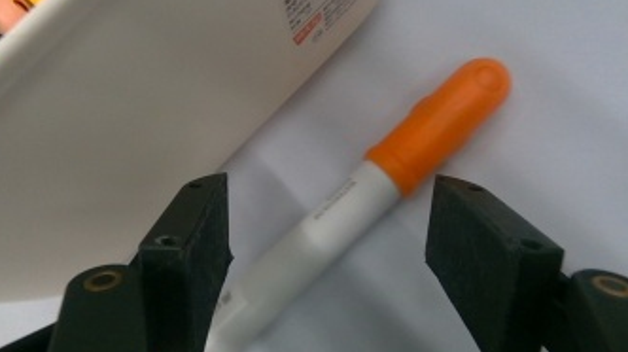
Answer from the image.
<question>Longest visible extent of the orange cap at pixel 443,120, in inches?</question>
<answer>About 2in, I think.</answer>
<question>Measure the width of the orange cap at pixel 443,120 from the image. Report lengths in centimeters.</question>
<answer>About 2cm.</answer>
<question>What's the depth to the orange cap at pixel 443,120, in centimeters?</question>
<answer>It's 12cm away.</answer>
